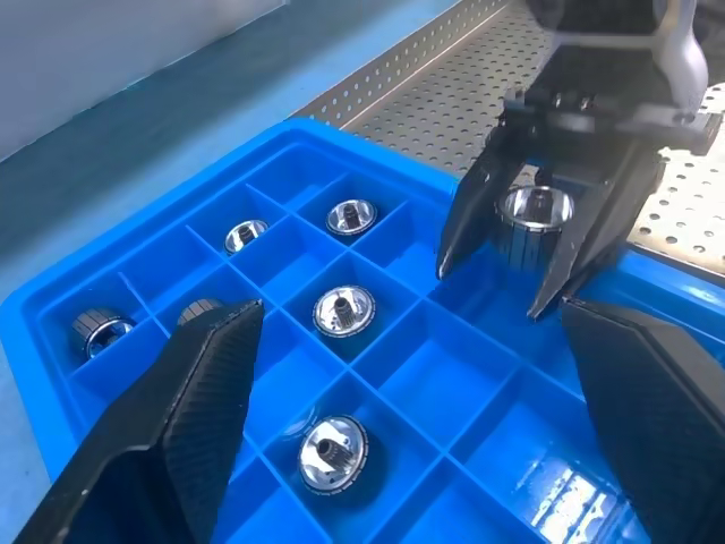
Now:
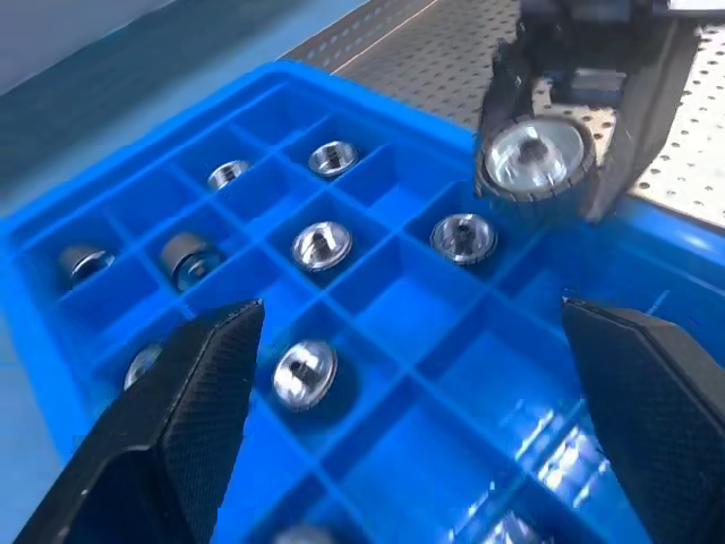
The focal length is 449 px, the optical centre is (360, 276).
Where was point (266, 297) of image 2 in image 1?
[288, 365]
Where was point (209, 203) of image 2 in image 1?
[226, 266]
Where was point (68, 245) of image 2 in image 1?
[82, 312]
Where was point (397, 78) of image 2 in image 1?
[408, 130]
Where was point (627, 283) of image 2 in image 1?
hidden
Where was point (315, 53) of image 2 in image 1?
[327, 108]
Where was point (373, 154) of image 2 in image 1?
[393, 213]
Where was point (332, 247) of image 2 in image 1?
[355, 312]
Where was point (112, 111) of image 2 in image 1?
[126, 168]
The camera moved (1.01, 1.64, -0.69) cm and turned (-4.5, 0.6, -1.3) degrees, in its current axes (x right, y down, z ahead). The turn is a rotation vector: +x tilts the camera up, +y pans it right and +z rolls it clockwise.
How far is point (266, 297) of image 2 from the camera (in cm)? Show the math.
In image 1: (288, 365)
Lens distortion: small
Corrected for the turn = (288, 365) rotated by (4.5, -0.6, 1.3) degrees = (282, 327)
Shift in y = 327 − 297 = 30 px
Pixels from centre = 327 − 276 = 51 px
Depth = (focal length × move down − pixels from centre × move ahead) / shift = (449 × 1.64 − 51 × (-0.69)) / 30 = (736.36 − (-35.19)) / 30 = 771.55 / 30 = 25.7 cm
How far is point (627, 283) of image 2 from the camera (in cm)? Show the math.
In image 1: hidden, so can't triangulate
Depth ≈ 19.3 cm
